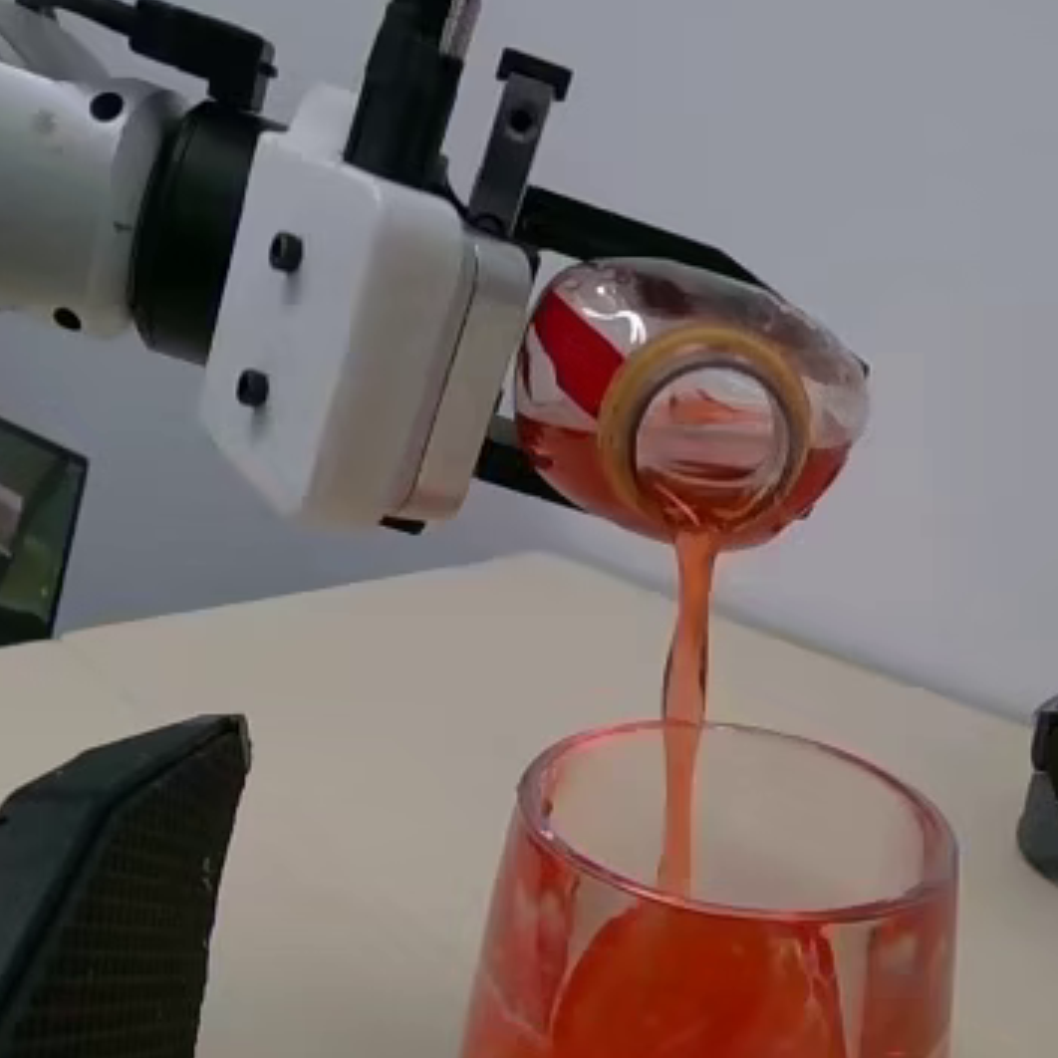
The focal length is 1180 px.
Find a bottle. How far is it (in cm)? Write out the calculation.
Pixel: (682, 401)
Edges: (640, 529), (730, 279)
Apparent size = √((730 - 640)² + (529 - 279)²) = 266 px
Actual size ≈ 4.4 cm
Distance from the camera = focal length · actual size / apparent size = 1180 · 4.4 / 266 = 19.5 cm
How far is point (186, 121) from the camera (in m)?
0.218
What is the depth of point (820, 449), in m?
0.196
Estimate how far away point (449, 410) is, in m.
0.188
